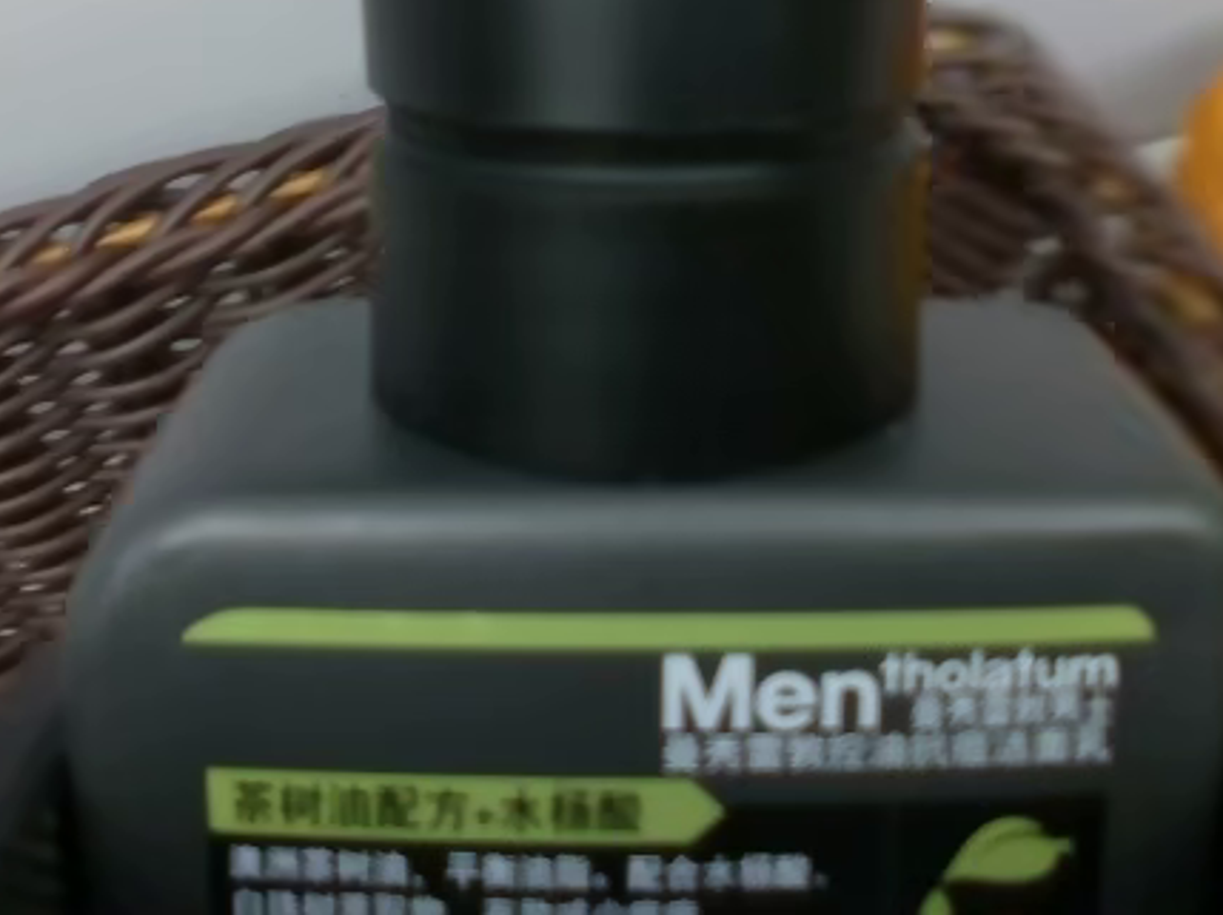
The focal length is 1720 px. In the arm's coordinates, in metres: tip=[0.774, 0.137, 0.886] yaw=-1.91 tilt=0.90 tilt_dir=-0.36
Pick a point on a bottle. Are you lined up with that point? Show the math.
Bottle: pixel (654, 486)
Spot straight below the gripper: (630, 665)
Offset right in the picture ≈ 0.000 m
Offset up in the picture ≈ 0.001 m
Picture right, in the arm's axes = (cos(yaw), sin(yaw)) = (cos(-1.91), sin(-1.91)) = (-0.333, -0.943)
Picture up, in the arm's axes = (-sin(yaw), cos(yaw)) = (0.943, -0.333)
Move = offset right * picture right + offset up * picture up = 0.000 * (-0.333, -0.943) + 0.001 * (0.943, -0.333) = (0.001, 0.000) m
Target = tip + move = (0.774, 0.137) + (0.001, 0.000) = (0.775, 0.137) m
Distance to move = sqrt(0.001^2 + 0.000^2) = 0.001 m
Lined up (within 0.02 m)? 0.001 < 0.02, so yes
